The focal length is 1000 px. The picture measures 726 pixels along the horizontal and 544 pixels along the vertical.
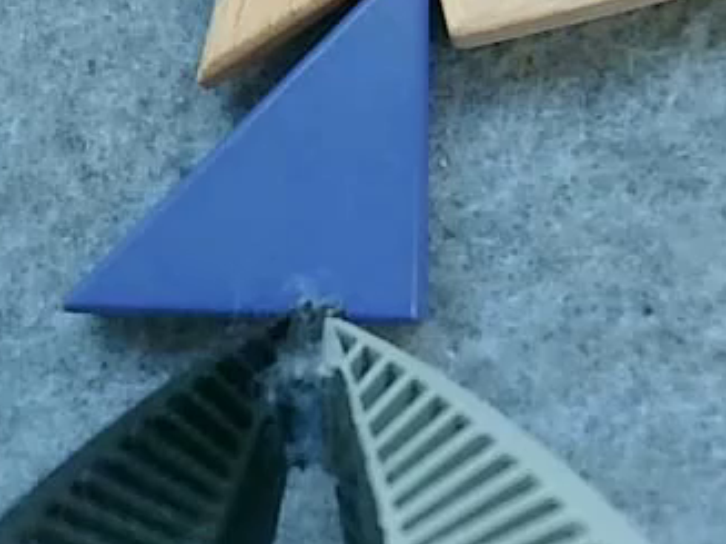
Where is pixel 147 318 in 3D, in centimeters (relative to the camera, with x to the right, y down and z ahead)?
(-2.9, 0.6, 13.6)

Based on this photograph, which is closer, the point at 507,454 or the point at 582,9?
the point at 507,454

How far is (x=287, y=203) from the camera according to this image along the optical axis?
122mm

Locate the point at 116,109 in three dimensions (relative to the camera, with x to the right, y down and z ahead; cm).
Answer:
(-3.4, -2.2, 13.5)

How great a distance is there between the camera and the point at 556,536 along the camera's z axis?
0.09 metres

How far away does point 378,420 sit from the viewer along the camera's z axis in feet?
0.34

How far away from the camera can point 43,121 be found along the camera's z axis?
13.6cm

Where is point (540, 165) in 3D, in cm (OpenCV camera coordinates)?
(2.3, -1.4, 12.7)

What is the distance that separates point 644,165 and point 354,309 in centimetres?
4.1

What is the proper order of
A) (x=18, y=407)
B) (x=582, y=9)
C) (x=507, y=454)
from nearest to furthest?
(x=507, y=454), (x=582, y=9), (x=18, y=407)

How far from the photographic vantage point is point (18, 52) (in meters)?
0.14

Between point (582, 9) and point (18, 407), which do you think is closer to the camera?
point (582, 9)

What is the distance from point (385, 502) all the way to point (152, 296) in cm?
4.7

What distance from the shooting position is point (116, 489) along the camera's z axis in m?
0.09

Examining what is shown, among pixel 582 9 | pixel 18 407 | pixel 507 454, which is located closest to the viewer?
pixel 507 454

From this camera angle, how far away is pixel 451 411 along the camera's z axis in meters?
0.10

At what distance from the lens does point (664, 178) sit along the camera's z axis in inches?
4.90

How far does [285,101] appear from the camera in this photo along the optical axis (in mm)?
122

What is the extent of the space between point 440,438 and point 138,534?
0.03 m

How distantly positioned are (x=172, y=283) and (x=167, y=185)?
0.056 ft

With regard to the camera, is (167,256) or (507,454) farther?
(167,256)

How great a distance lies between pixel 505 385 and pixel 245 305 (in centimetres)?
3.4
